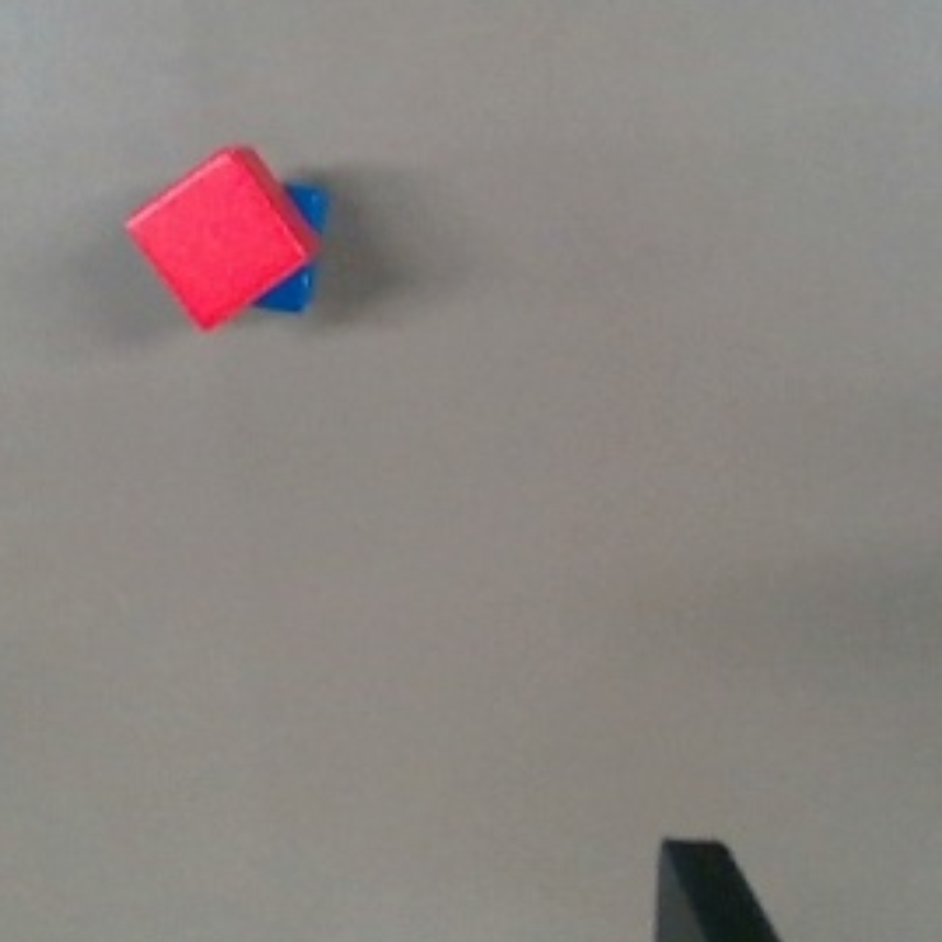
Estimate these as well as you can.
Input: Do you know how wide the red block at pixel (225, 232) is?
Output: roughly 0.052 meters
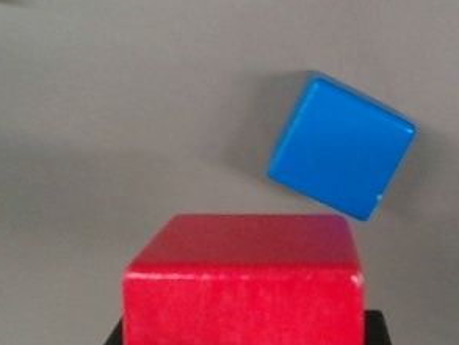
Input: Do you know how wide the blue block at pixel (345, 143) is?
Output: roughly 0.051 meters
